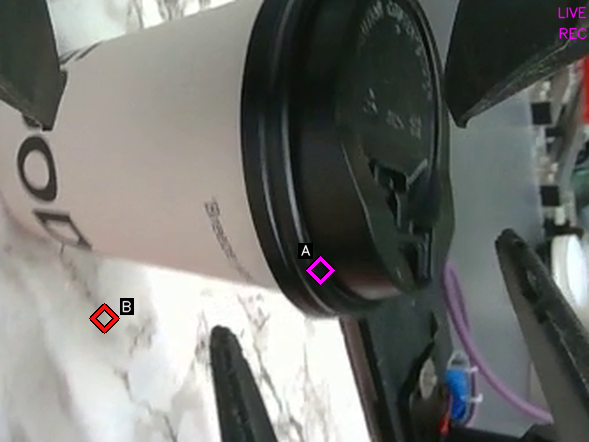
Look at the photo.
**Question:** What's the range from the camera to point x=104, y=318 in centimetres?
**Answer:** 25.0

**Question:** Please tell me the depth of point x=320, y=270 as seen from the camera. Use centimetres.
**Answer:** 15.4

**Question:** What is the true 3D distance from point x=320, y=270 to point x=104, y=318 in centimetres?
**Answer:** 12.4

